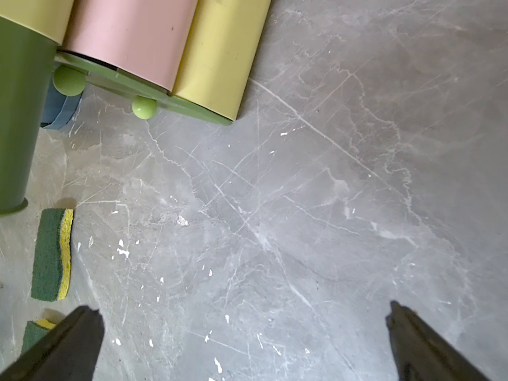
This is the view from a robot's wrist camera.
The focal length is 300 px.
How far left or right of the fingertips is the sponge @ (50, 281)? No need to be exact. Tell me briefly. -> Around 10 inches to the left.
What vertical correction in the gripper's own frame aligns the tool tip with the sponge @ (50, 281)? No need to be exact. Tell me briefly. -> The gripper should go 9 inches down.
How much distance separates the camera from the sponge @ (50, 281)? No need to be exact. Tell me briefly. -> About 16 inches from the camera.
